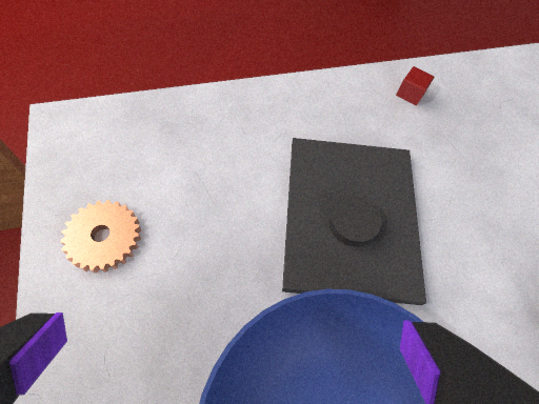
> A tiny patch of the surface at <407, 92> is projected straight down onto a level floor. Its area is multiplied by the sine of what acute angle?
approximately 0 degrees
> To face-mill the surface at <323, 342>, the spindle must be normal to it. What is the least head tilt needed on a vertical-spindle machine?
approximately 34 degrees
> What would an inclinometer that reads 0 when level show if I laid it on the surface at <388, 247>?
approximately 0 degrees
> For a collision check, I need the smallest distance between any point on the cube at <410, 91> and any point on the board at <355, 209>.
approximately 63mm
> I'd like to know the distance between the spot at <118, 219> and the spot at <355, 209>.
approximately 187mm
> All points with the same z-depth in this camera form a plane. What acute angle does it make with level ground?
approximately 28 degrees
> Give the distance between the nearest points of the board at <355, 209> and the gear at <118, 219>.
approximately 114mm
